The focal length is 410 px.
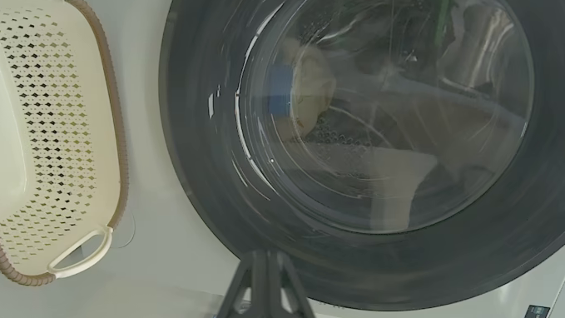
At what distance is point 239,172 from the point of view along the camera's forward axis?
48.9cm

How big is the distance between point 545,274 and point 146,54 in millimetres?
519

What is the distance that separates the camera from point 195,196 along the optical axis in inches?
18.46

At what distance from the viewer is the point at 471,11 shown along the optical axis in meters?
0.404

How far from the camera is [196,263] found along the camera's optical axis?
0.539 metres

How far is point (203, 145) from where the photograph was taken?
0.461m

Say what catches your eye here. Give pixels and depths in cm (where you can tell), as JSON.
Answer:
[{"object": "door", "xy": [198, 163], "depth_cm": 46.3}, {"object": "clothes", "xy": [306, 88]}]

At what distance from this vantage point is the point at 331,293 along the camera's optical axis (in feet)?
1.576

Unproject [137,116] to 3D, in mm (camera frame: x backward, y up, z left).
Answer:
(-485, 50, 174)

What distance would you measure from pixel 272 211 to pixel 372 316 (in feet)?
0.639

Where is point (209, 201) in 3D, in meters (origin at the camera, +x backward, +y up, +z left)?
(-0.472, -0.052, 0.087)

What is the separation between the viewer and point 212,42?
1.421 ft

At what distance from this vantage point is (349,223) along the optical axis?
50.0 cm
